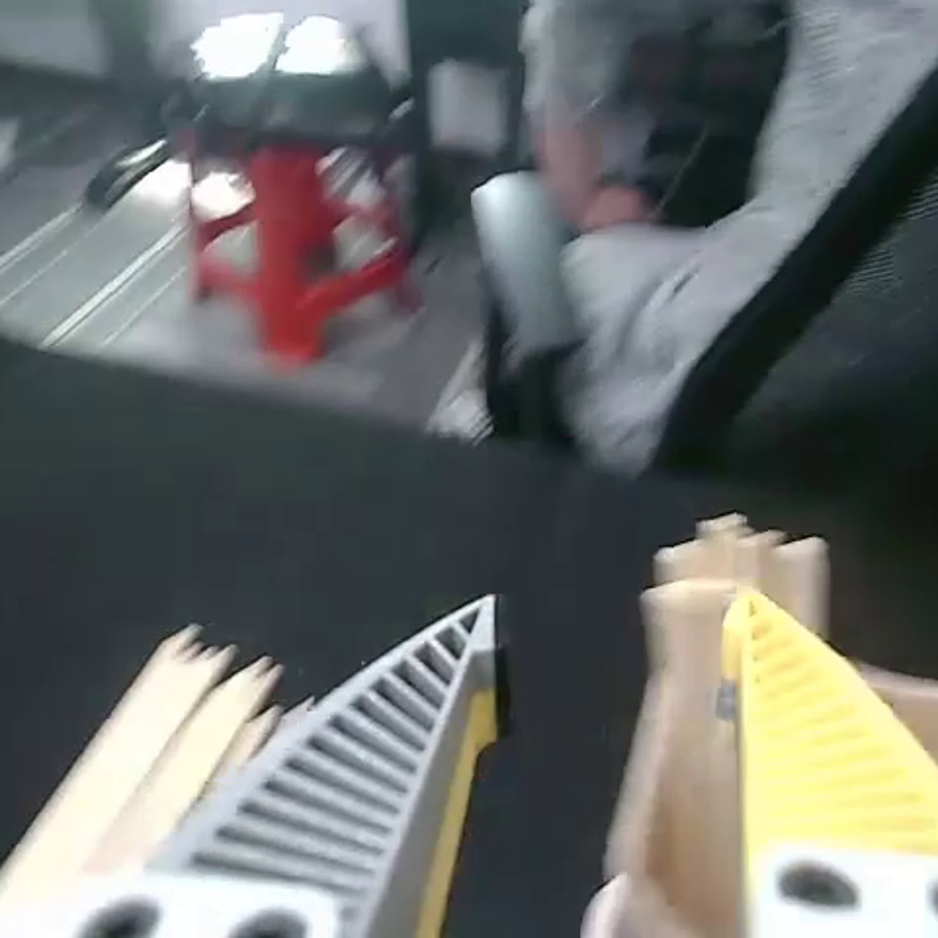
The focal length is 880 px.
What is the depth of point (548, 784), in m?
0.335
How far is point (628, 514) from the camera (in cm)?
43.6
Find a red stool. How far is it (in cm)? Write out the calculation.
Position in the image: (296, 288)
Endpoints: (249, 153), (329, 316)
Apparent size = sqrt((329 - 249)^2 + (316 - 153)^2) = 182 px
True size ≈ 29.1 cm
Distance from the camera = focal length * true size / apparent size = 880 * 29.1 / 182 = 140.7 cm
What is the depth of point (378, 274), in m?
1.601
